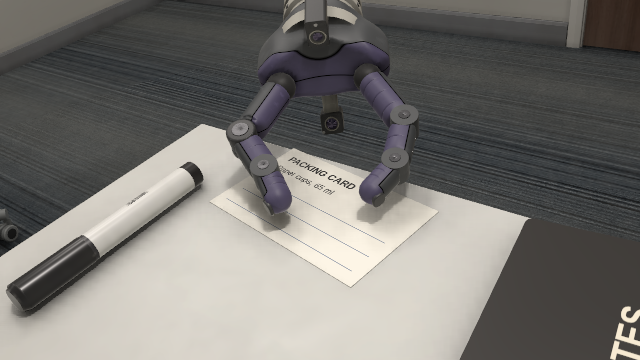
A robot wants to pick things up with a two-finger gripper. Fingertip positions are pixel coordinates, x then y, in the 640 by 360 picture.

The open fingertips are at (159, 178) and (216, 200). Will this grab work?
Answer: No

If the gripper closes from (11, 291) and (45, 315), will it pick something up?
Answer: No

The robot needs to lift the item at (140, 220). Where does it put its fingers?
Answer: [[87, 226], [141, 256]]

